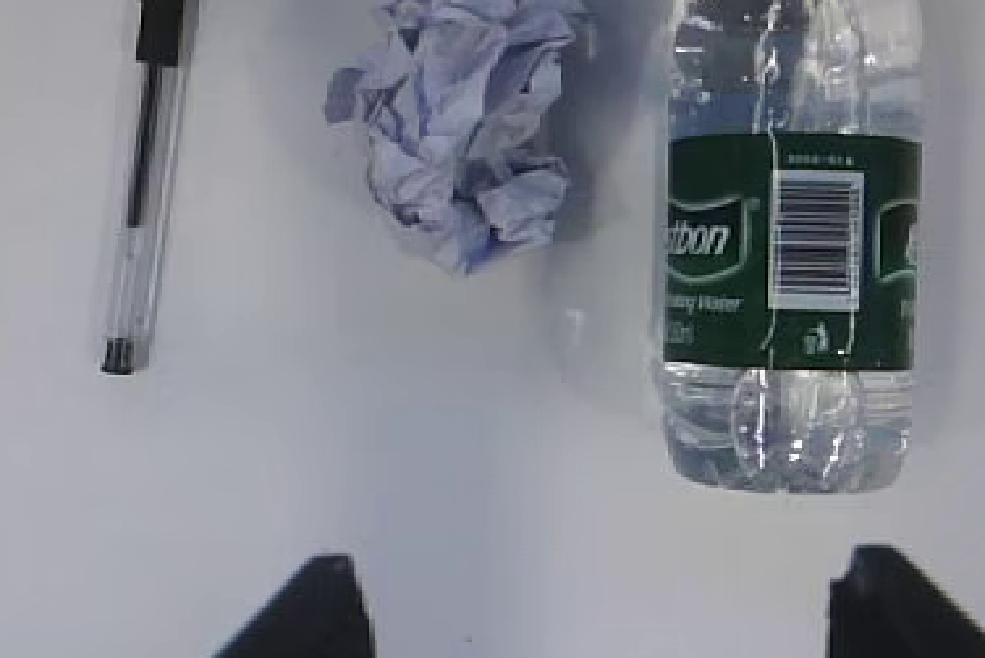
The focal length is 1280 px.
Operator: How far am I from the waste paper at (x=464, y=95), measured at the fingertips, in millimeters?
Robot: 189
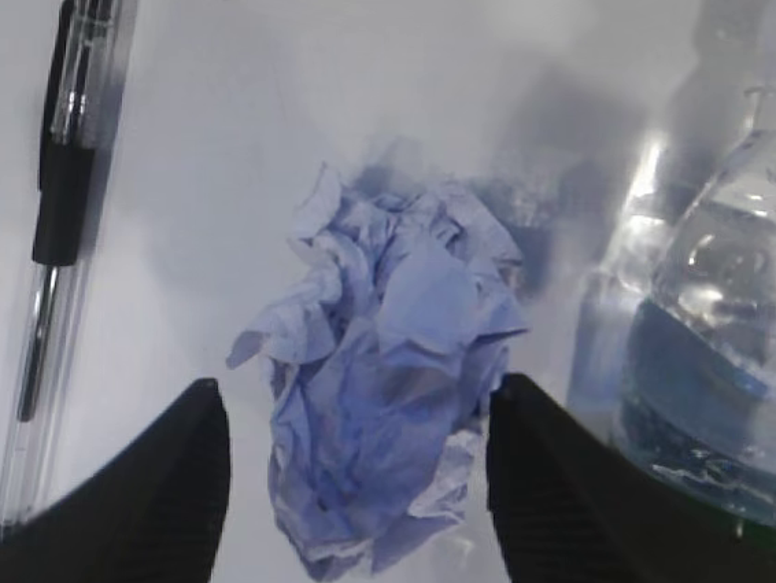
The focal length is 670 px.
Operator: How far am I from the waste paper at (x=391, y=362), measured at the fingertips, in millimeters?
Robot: 9
